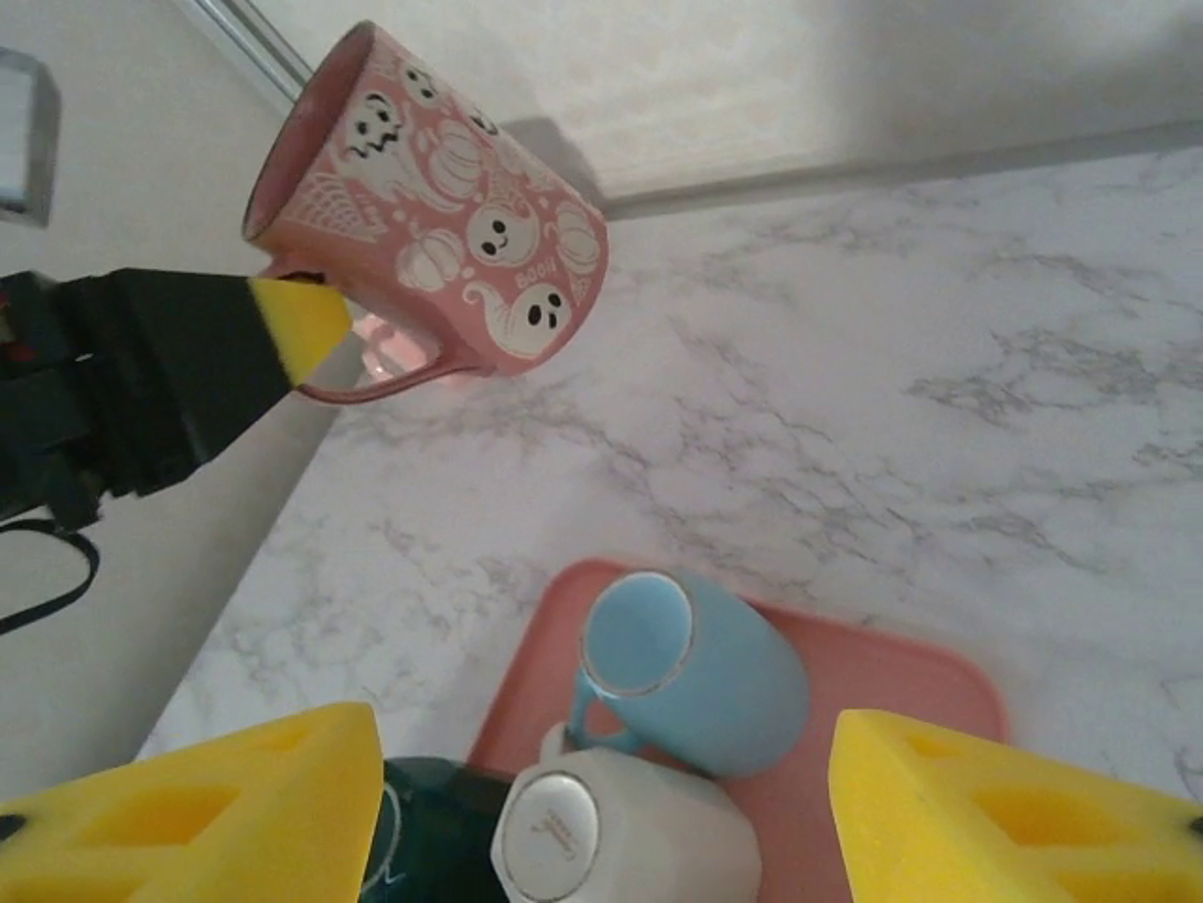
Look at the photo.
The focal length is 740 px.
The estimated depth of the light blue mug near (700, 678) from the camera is 300 millimeters.
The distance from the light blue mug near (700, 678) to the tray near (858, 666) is 103 millimeters.
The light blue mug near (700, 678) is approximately 78 millimeters in width.
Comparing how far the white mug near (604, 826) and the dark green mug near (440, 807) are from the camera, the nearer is the white mug.
